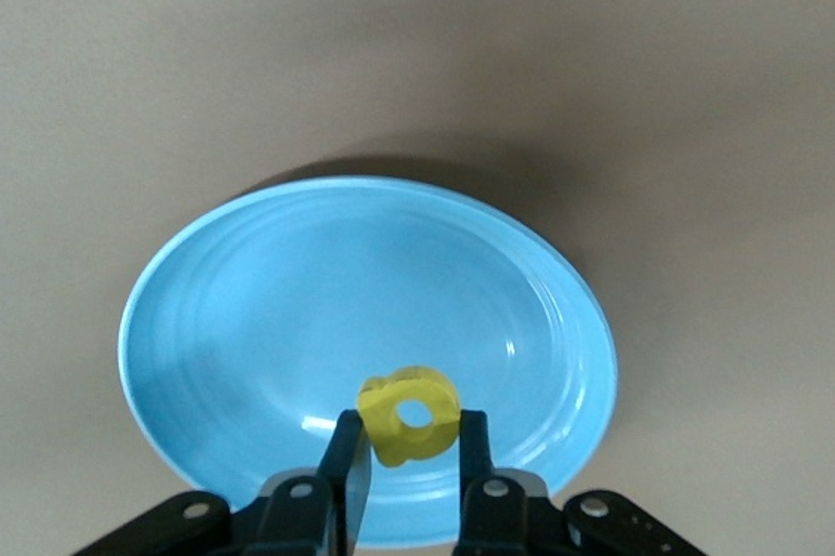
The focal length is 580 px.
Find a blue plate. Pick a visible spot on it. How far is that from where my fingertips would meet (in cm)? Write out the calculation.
Where the fingertips would meet: at (412, 443), depth ~ 16.4 cm
Blue plate: at (310, 286), depth ~ 22.8 cm
Forward = object depth - fingertip depth = 22.8 - 16.4 = 6.4 cm
Right of the fingertips ~ -4.4 cm
Down from the fingertips ~ -3.8 cm
Distance = sqrt(forward**2 + right**2 + down**2) = sqrt(6.4**2 + (-4.4)**2 + (-3.8)**2) = 8.6 cm
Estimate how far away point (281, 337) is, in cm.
24.0
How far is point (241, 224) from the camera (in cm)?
20.7
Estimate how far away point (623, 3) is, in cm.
18.6
